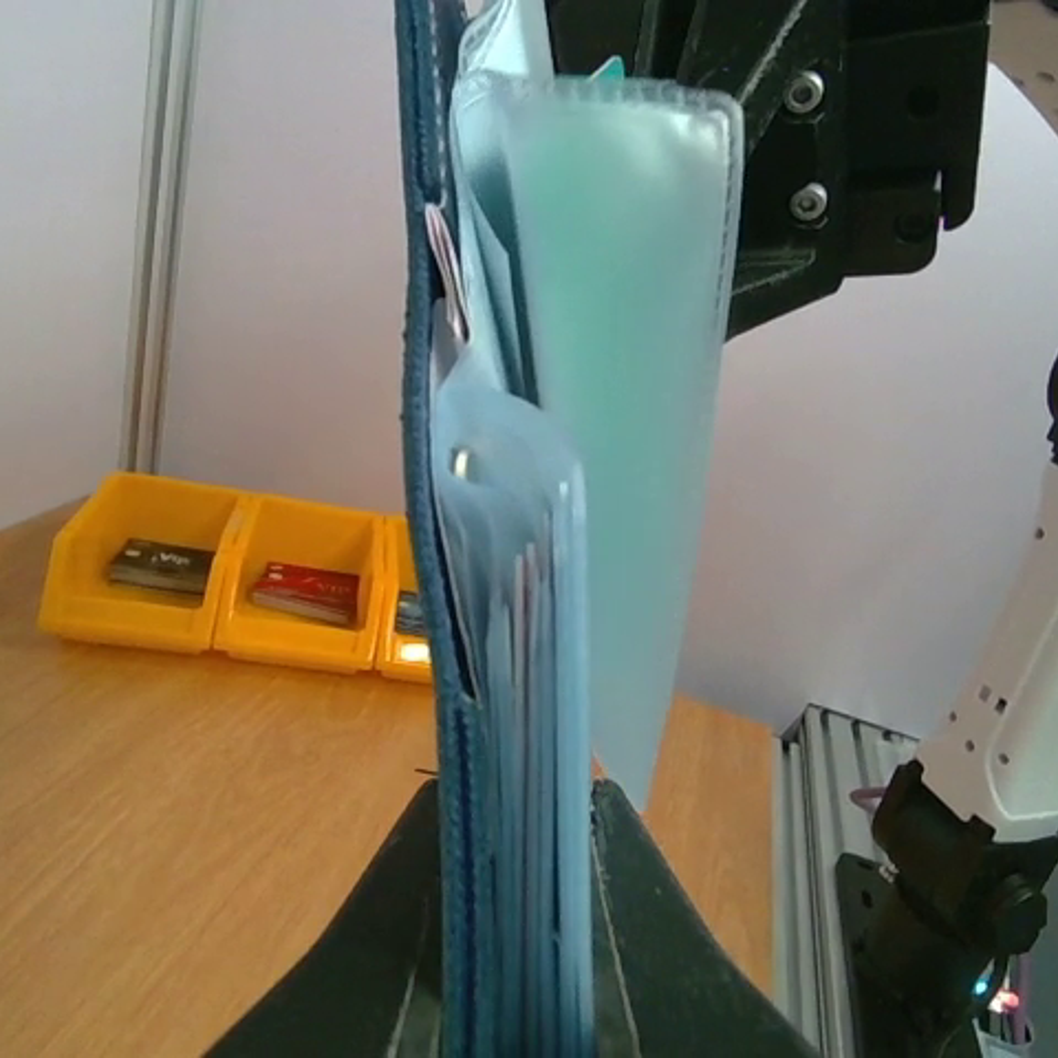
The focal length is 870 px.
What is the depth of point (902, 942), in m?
0.493
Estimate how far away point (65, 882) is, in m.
0.457
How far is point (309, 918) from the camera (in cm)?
47.3
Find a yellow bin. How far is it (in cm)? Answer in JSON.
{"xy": [135, 505], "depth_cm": 75.3}
